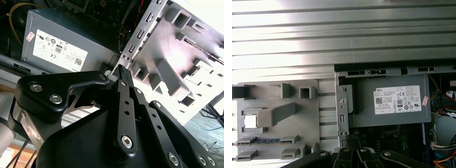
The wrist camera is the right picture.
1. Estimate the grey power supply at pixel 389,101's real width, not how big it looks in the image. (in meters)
0.079 m
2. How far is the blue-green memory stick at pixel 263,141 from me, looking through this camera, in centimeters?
35.3 cm
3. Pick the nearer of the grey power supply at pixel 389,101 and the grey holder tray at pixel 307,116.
the grey power supply
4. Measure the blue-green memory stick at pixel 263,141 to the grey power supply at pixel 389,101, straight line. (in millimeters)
331 mm
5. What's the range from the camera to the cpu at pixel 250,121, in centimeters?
35.6 cm
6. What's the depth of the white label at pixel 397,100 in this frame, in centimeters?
22.7 cm
